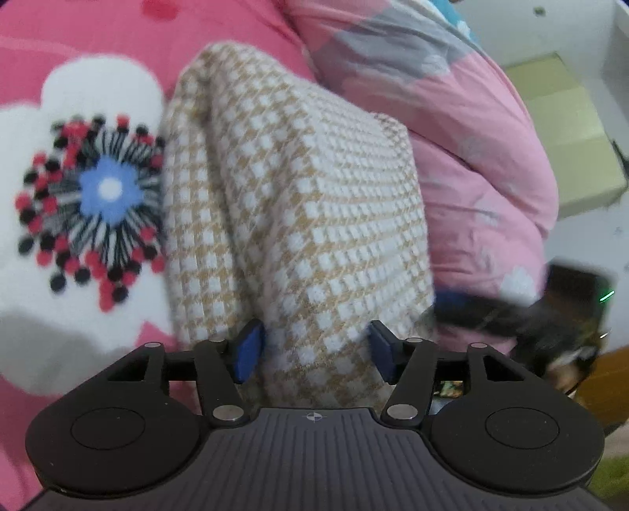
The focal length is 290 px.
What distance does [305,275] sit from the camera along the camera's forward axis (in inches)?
5.22

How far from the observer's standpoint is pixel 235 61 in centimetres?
14.8

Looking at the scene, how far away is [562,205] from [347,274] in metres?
1.814

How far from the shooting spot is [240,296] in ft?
0.485

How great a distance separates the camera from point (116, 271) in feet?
0.398

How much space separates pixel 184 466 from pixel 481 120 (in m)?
0.483

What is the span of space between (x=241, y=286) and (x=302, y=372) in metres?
0.055

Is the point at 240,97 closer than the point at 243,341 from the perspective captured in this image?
No

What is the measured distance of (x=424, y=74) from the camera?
0.348 m

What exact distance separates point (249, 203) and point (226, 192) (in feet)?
0.057

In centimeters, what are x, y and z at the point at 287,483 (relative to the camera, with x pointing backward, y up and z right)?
(-4.0, -4.0, -0.5)

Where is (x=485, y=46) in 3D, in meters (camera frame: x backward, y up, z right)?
(-1.249, 1.314, 1.052)

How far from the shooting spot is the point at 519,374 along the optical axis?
6.7 centimetres

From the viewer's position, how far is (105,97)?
12.5 centimetres

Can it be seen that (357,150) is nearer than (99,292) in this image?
No

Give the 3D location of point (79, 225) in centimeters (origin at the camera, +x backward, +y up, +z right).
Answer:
(-10.7, 1.5, -11.6)

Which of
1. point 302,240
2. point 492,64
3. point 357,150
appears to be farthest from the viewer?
point 492,64

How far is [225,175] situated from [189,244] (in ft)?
0.136

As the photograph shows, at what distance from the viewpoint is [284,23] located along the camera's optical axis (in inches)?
14.35

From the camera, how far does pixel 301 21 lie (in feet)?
1.223

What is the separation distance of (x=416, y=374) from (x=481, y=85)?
455 mm

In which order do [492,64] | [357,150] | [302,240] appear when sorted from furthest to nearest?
[492,64] → [357,150] → [302,240]

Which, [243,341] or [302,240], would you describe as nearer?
[243,341]
